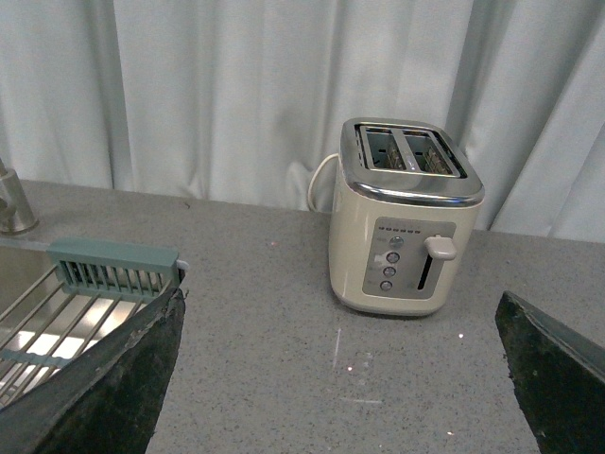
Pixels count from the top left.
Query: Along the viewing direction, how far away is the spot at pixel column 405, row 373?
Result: 41.0 centimeters
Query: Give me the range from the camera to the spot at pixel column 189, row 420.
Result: 35.1 centimeters
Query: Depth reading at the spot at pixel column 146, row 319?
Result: 8.2 centimeters
